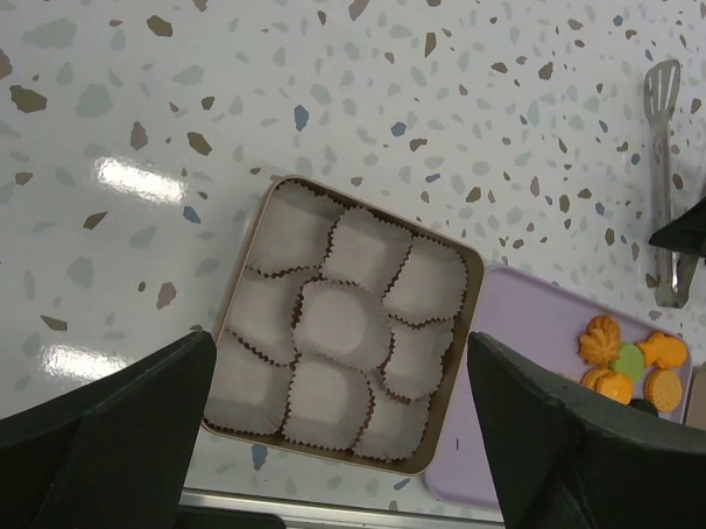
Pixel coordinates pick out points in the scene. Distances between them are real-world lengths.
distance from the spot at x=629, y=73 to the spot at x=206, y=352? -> 56.7 cm
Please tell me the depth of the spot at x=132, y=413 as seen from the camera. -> 9.3 cm
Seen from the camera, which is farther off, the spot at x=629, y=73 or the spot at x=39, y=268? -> The spot at x=629, y=73
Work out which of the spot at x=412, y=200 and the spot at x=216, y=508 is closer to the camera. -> The spot at x=216, y=508
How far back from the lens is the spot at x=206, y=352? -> 13.9 cm
